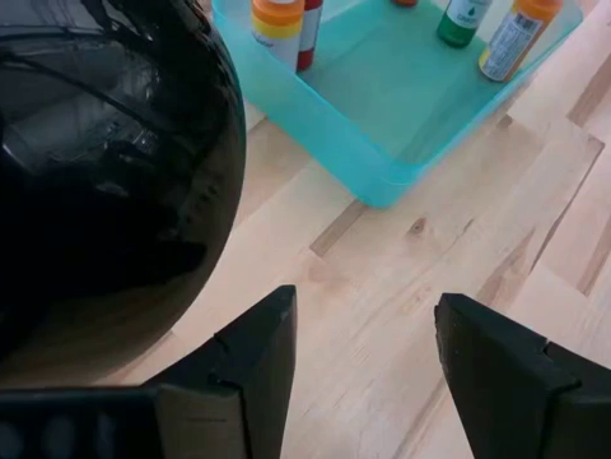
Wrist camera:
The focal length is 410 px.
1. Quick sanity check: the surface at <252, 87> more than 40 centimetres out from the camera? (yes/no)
no
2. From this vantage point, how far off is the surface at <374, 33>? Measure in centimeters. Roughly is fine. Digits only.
38
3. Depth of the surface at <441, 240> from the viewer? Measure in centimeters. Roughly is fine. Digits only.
29
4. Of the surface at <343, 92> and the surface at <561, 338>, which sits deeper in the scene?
surface at <343, 92>
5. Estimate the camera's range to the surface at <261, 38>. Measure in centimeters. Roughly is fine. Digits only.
28
